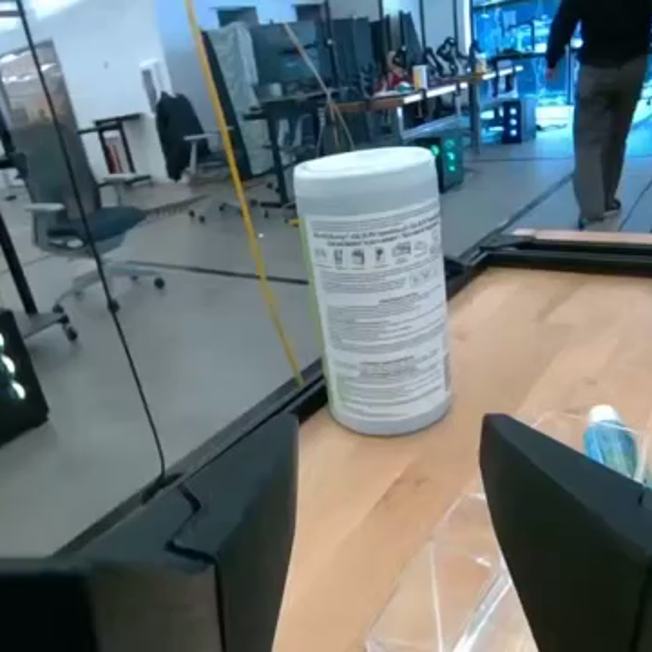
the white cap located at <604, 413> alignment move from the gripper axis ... Right by 7.4 inches, down by 5.8 inches.
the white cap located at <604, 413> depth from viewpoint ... 16.9 inches.
